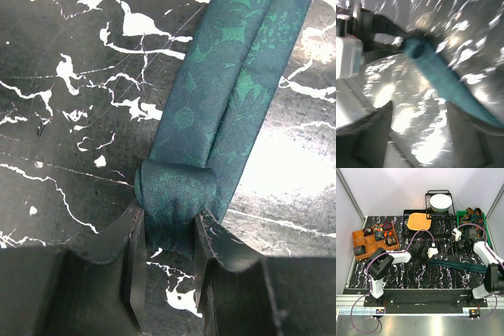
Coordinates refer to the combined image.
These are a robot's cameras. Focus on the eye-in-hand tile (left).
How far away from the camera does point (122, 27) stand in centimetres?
15.5

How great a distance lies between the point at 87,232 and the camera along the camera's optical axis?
0.158m

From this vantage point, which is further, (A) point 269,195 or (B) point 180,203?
(A) point 269,195

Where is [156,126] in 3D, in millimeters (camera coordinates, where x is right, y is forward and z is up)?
(-6, 155, 23)

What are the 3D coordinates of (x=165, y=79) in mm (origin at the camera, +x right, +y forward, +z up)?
(-2, 154, 50)

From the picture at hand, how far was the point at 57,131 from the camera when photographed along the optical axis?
158 millimetres

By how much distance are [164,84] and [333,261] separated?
0.451 feet

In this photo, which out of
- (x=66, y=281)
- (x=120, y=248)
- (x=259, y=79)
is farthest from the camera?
(x=259, y=79)

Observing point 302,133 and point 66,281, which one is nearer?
point 66,281

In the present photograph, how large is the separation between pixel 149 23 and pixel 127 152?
0.074 meters

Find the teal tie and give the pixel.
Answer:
[231,77]

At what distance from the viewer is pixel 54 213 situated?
0.520 ft

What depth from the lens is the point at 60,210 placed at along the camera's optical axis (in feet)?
0.519

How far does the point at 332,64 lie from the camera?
0.150m

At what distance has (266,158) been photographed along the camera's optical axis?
15.2cm

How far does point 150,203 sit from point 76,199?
0.059 meters

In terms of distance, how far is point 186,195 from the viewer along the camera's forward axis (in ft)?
0.387
